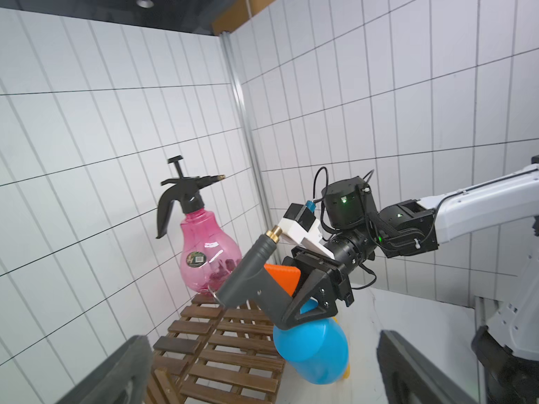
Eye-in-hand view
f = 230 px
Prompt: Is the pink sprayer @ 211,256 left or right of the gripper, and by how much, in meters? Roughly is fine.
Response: 0.09 m left.

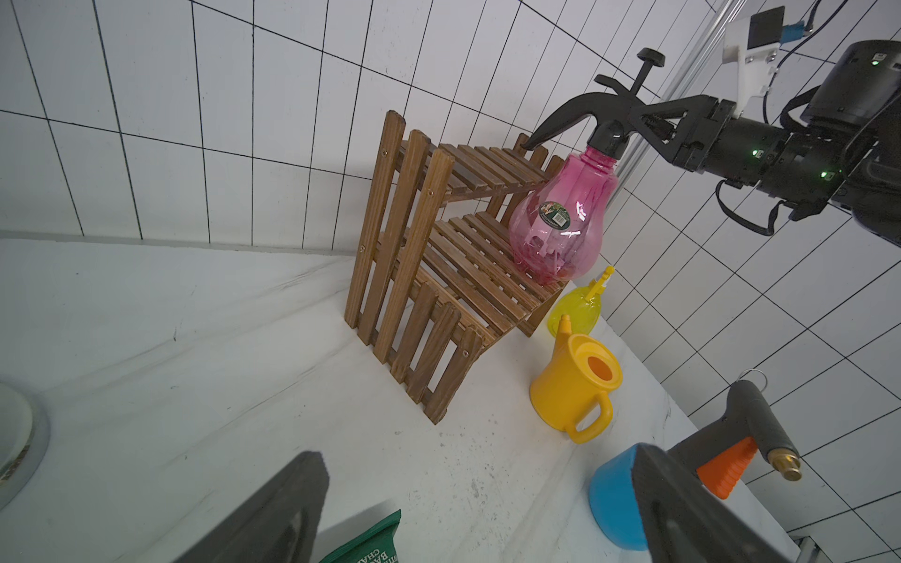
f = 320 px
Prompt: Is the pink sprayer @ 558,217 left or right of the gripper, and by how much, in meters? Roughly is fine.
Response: 0.12 m right.

